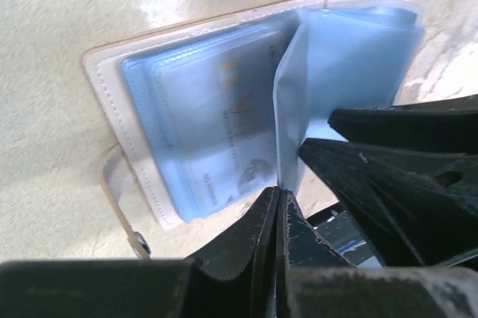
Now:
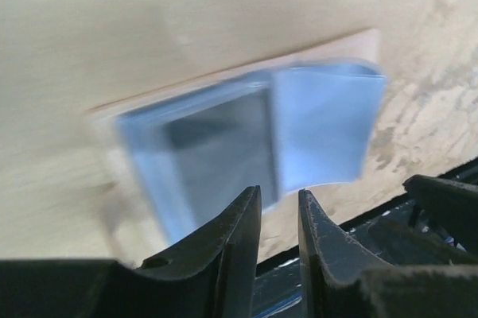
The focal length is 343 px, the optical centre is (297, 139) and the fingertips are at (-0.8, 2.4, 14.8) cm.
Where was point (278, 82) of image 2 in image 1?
[307, 23]
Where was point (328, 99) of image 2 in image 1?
[359, 46]
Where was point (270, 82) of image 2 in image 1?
[299, 23]
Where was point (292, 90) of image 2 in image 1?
[321, 34]
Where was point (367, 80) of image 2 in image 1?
[404, 25]
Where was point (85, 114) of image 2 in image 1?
[87, 54]
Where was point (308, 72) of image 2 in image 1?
[338, 15]
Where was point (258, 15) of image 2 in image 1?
out of view
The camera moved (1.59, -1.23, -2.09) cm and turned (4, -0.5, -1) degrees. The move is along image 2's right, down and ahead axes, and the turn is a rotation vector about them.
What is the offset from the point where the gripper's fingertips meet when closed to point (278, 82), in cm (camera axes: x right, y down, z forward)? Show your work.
In image 1: (307, 23)
Lens distortion: small
Corrected for the turn = (307, 23) rotated by (-4, 0.5, 1) degrees = (312, 49)
Parallax in x = 312 - 278 = 34 px
Pixels from centre = 312 - 297 = 15 px
Depth = (focal length × move right - pixels from centre × move ahead) / parallax = (343 × 1.59 - 15 × (-2.09)) / 34 = (545.37 - (-31.35)) / 34 = 576.72 / 34 = 17.0 cm
Right of the camera = (x - centre x) × depth / focal length = (278 - 297) × 17.0 / 343 = -0.9 cm
Down from the camera = (y - centre y) × depth / focal length = (82 - 139) × 17.0 / 343 = -2.8 cm
From the fingertips = (right, down, depth) - fingertips = (-0.9, -2.8, 17.0) - (-0.8, 2.4, 14.8) = (-0.1, -5.2, 2.2) cm
Is that point where the fingertips would close? no
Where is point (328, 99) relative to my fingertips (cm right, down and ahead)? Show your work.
In image 1: (359, 46)
Lens distortion: small
Corrected for the turn = (359, 46) rotated by (-4, 0.5, 1) degrees = (362, 72)
Parallax in x = 362 - 328 = 34 px
Pixels from centre = 362 - 297 = 65 px
Depth = (focal length × move right - pixels from centre × move ahead) / parallax = (343 × 1.59 - 65 × (-2.09)) / 34 = (545.37 - (-135.85)) / 34 = 681.22 / 34 = 20.0 cm
Right of the camera = (x - centre x) × depth / focal length = (328 - 297) × 20.0 / 343 = 1.8 cm
Down from the camera = (y - centre y) × depth / focal length = (99 - 139) × 20.0 / 343 = -2.3 cm
From the fingertips = (right, down, depth) - fingertips = (1.8, -2.3, 20.0) - (-0.8, 2.4, 14.8) = (2.6, -4.7, 5.2) cm
Is that point where the fingertips would close? no
